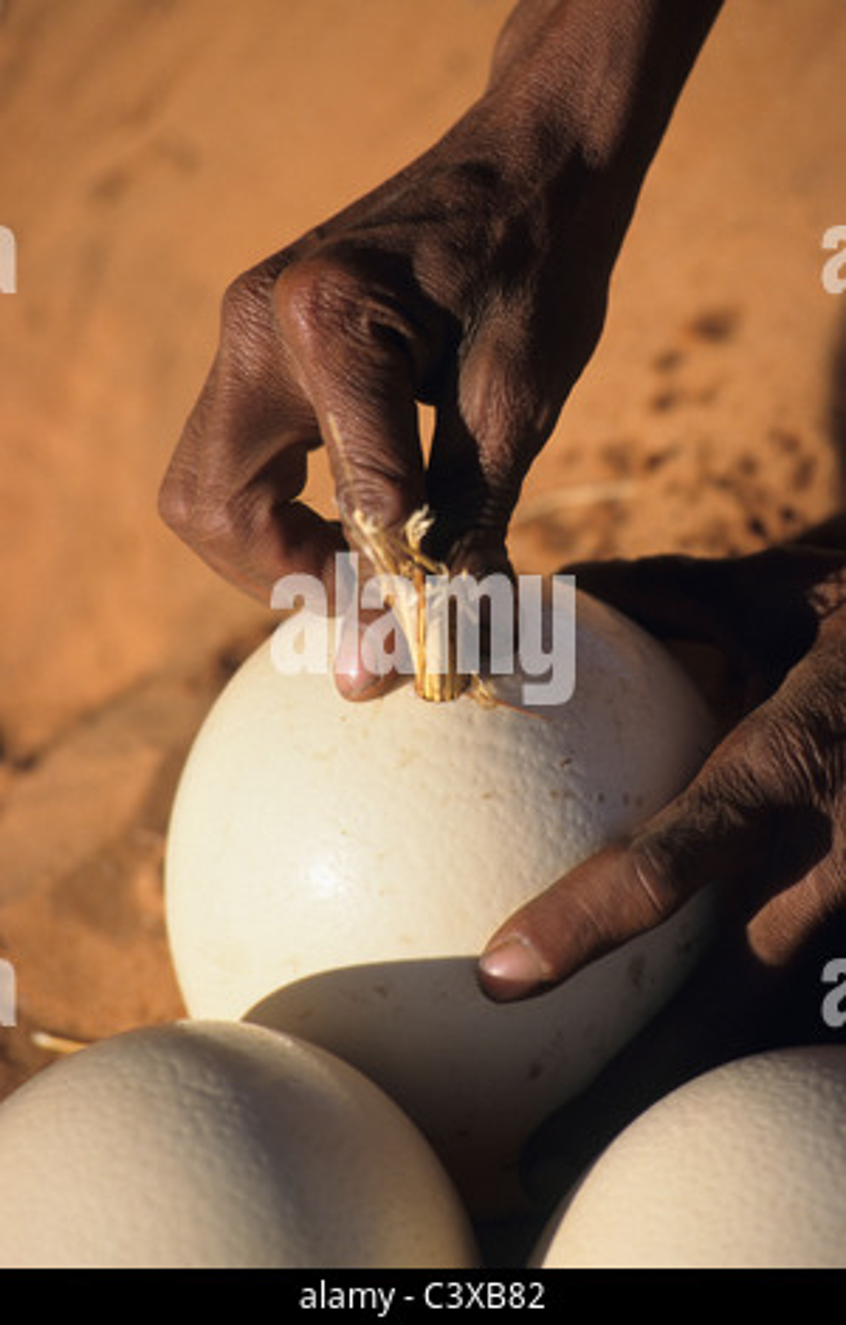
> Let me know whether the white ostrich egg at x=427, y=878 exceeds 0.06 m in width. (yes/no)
yes
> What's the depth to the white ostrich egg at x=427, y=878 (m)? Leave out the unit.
0.480
